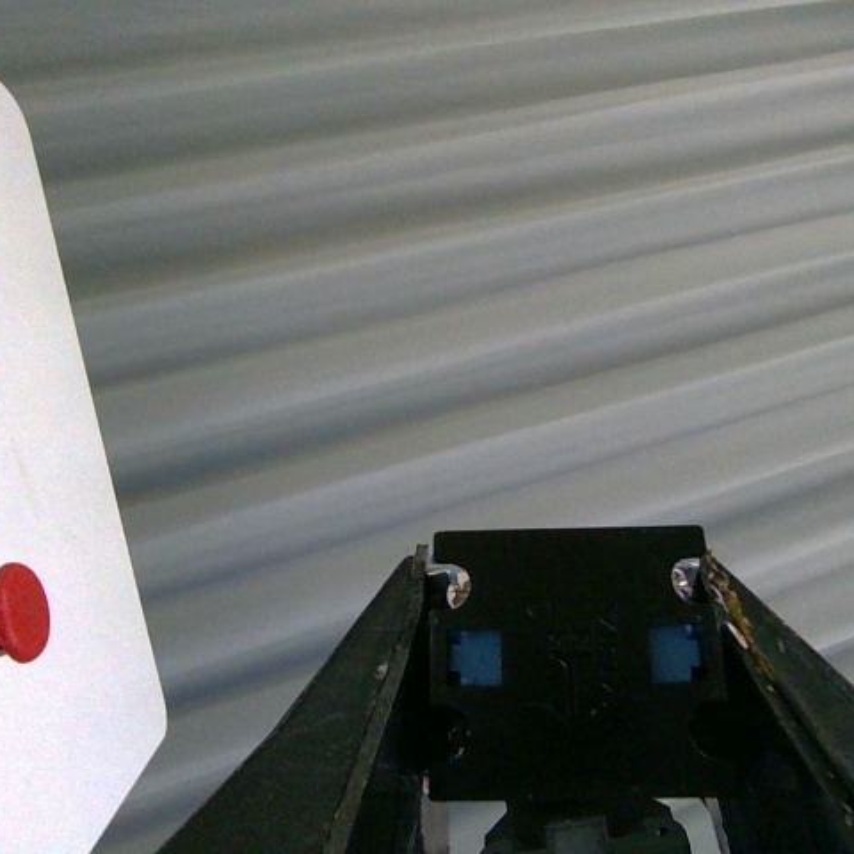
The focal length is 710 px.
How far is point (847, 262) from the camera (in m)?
1.064
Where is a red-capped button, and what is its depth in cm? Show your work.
Position in the image: (13, 612)
Edge pixels: (13, 563), (13, 659)
Size in pixels = 659 - 563 = 96 px
Physical size ≈ 3.1 cm
Depth = focal length · physical size / size in pixels = 710 · 3.1 / 96 = 22.9 cm
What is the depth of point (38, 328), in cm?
59.0
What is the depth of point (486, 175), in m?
0.949
